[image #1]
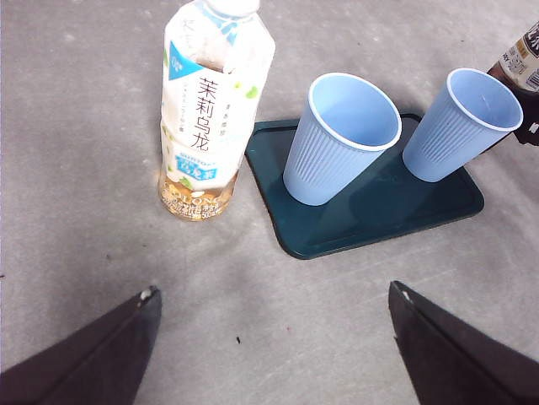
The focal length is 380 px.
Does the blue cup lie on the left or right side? right
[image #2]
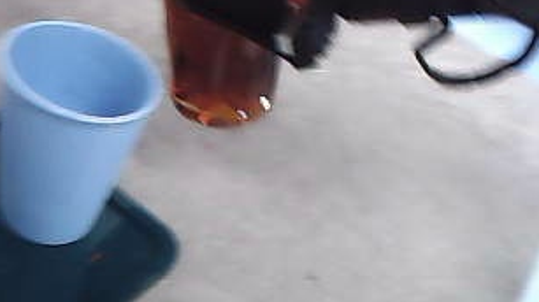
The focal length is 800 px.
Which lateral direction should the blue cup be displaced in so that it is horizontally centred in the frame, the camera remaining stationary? right
